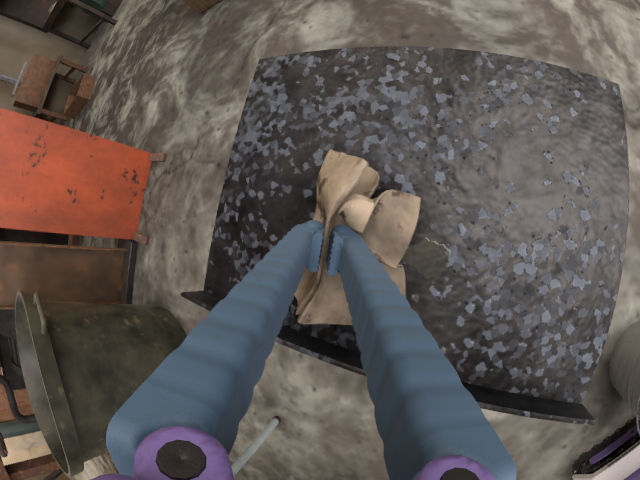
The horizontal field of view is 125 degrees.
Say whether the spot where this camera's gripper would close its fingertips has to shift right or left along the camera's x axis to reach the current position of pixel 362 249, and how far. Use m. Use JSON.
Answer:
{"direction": "right", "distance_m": 0.029}

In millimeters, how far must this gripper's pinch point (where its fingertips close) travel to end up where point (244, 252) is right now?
131

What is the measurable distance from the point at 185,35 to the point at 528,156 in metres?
1.792

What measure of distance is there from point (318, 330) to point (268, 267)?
190mm

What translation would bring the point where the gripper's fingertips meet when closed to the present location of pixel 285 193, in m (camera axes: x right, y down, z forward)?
(-0.049, -0.064, 0.055)

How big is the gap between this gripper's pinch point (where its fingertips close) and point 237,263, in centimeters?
14.4

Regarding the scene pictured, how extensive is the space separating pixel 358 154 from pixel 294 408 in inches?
32.21

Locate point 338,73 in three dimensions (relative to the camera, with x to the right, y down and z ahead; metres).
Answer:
(0.024, -0.217, 0.339)

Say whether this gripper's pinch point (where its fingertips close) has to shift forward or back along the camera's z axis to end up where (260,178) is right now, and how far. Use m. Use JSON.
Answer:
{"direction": "forward", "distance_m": 0.074}

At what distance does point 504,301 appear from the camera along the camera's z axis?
9.67 inches

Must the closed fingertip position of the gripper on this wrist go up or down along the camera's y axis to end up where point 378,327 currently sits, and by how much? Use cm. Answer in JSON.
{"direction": "down", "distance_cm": 3.1}

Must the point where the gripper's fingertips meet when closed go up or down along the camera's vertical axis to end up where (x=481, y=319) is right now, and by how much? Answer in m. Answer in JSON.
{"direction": "down", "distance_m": 0.072}

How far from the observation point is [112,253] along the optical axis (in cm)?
115.8

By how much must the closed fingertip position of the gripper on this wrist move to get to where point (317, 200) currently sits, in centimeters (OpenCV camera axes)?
(-0.9, -5.1, 2.3)

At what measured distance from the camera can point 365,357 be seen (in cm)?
12.7

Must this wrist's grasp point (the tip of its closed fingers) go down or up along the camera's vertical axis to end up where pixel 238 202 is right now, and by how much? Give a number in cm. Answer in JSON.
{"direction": "up", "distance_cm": 5.8}

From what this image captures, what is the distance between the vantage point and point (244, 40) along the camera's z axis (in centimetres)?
104.3

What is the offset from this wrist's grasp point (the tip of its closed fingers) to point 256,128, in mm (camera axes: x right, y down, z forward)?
(-96, -164, 84)

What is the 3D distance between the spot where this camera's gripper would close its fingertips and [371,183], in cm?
8.4

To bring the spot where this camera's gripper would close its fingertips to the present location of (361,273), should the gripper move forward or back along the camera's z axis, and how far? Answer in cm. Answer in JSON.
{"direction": "back", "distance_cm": 12.1}
